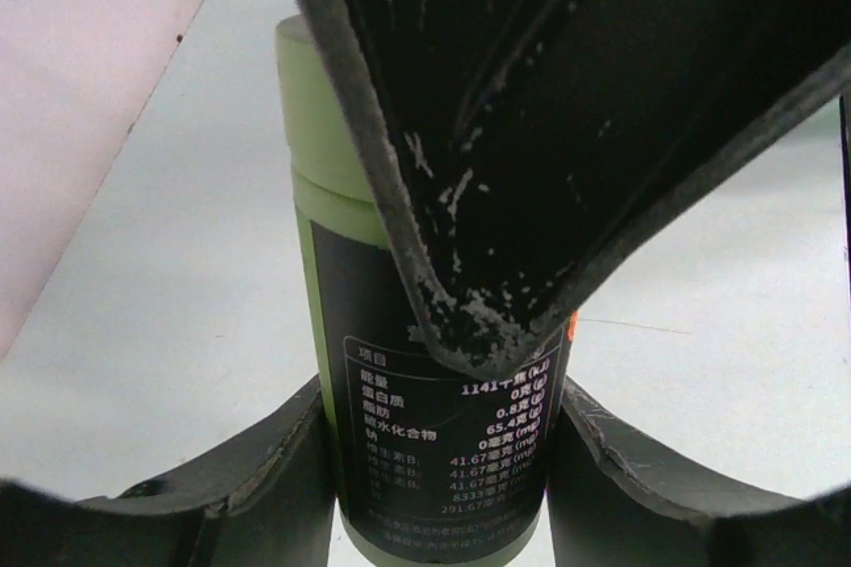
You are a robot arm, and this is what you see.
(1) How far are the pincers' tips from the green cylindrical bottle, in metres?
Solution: approximately 0.057 meters
